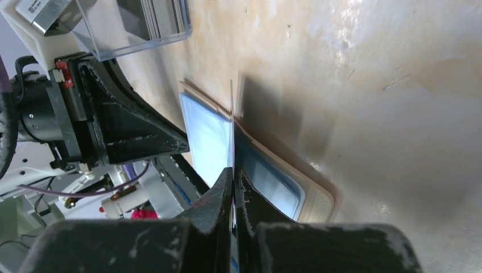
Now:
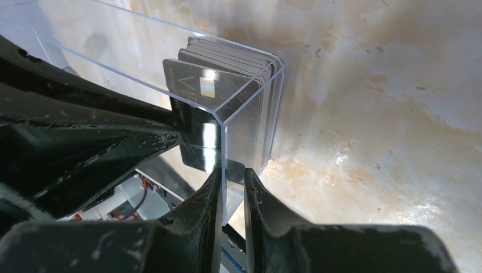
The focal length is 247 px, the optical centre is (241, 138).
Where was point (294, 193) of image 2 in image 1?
[204, 62]
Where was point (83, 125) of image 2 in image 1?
moved
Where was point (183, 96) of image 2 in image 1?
moved
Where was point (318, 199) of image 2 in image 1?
[215, 51]
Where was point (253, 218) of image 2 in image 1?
on the gripper
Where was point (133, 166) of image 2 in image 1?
moved
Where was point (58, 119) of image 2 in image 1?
moved
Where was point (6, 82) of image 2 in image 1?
moved
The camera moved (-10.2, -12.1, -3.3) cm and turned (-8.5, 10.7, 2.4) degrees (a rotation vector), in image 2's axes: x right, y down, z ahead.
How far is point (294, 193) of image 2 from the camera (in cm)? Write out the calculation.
In image 1: (204, 62)
Lens distortion: small
Corrected for the turn = (204, 62) rotated by (8.5, -10.7, -2.4) degrees = (146, 17)
Parallax in y = 17 - 193 = -176 px
Pixels from centre = 17 - 138 = -121 px
Depth = (focal length × move down - pixels from centre × move ahead) / parallax = (247 × (-12.1) - (-121) × (-3.3)) / (-176) = (-2988.7 - 399.3) / (-176) = -3388 / (-176) = 19.2 cm
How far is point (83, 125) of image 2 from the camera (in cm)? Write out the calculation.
In image 1: it moved, so can't triangulate
Depth ≈ 10.8 cm
